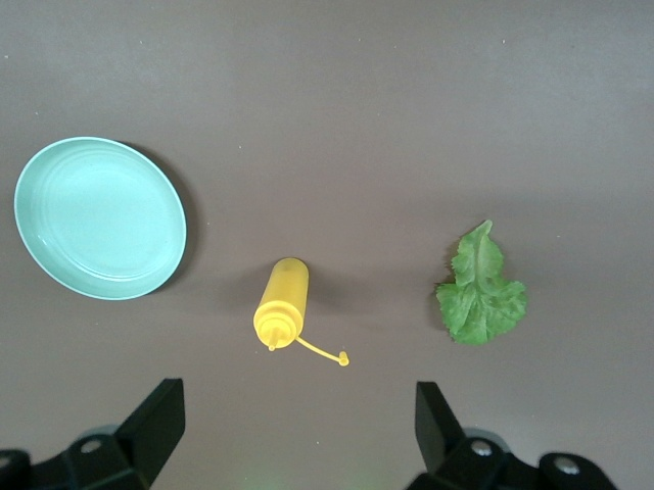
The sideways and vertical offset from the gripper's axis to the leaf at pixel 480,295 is 0.212m right and 0.045m down.
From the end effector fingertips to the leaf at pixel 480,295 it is 0.409m.
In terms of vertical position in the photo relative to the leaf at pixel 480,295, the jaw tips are further down.
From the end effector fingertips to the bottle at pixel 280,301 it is 0.219m.
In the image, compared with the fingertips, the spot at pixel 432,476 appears lower.
